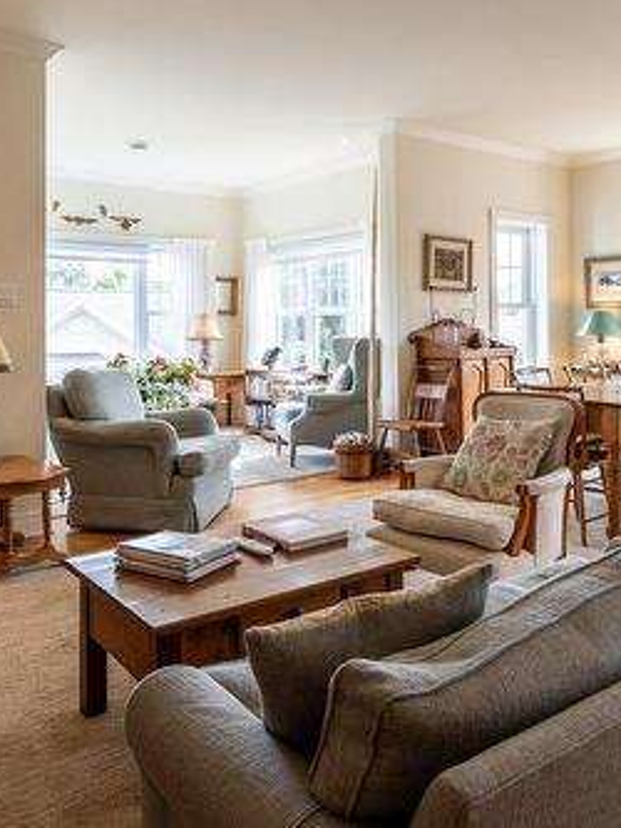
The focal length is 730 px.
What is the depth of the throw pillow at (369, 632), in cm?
115.8
